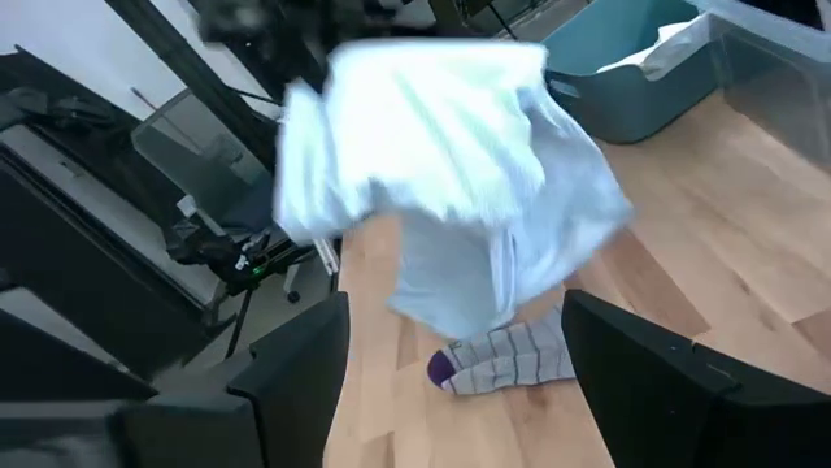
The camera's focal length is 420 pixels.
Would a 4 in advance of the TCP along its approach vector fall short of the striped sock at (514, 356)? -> yes
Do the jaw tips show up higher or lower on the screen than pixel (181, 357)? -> higher
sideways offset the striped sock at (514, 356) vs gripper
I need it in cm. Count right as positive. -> 7.8
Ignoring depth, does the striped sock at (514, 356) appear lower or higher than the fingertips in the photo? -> lower
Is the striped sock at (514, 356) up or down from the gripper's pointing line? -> down
